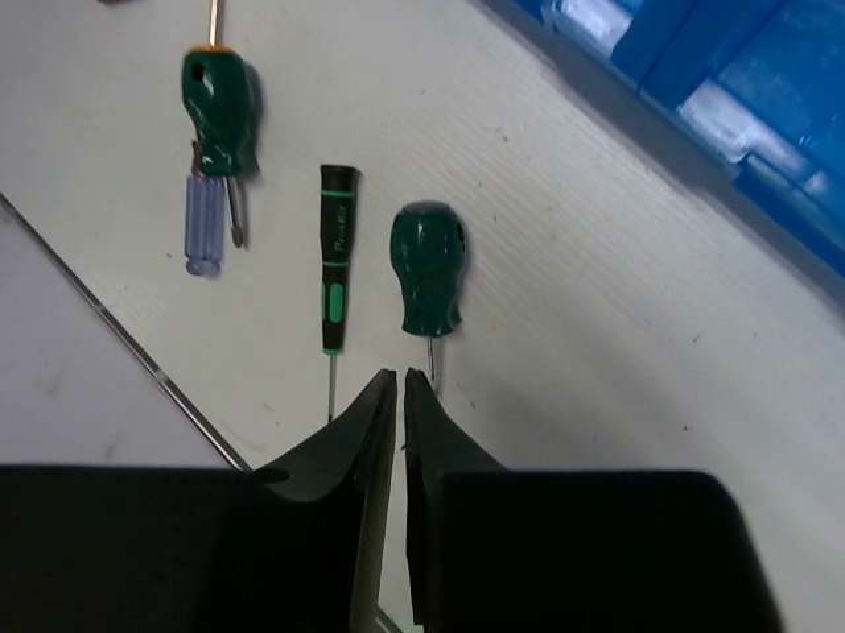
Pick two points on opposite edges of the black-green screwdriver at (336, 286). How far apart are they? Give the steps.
Real span ≈ 13.0 cm
Endpoints: (334, 405), (340, 165)
Apparent span = sqrt((340 - 334)^2 + (405 - 165)^2) = 240 px
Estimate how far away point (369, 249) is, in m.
0.263
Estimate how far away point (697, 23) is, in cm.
13.1
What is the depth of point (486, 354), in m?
0.253
